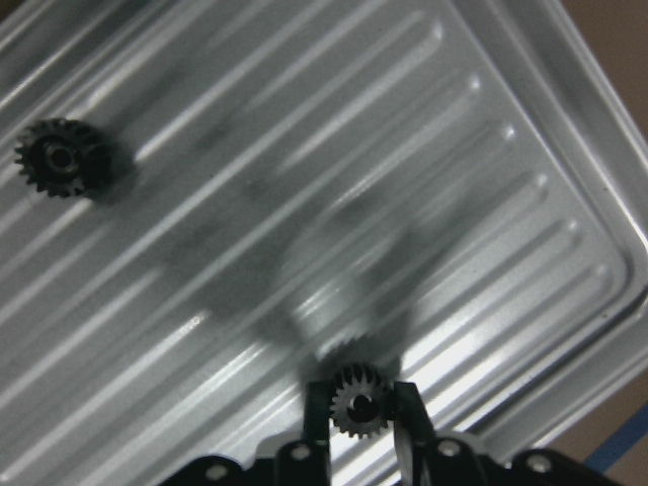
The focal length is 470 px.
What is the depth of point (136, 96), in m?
0.141
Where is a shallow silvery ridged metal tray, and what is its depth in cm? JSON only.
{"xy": [412, 174], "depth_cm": 15.1}
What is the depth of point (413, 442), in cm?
12.2
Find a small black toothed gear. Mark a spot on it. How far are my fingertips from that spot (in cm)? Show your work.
Where the fingertips would meet: pixel (360, 414), depth ≈ 16.0 cm
Small black toothed gear: pixel (64, 154), depth ≈ 13.3 cm
Forward = object depth - fingertip depth = 13.3 - 16.0 = -2.7 cm
Right of the fingertips ≈ -8.6 cm
Down from the fingertips ≈ -8.3 cm
Straight-line distance = √(forward² + right² + down²) = √((-2.7)² + (-8.6)² + (-8.3)²) = 12.3 cm
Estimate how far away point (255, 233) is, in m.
0.151
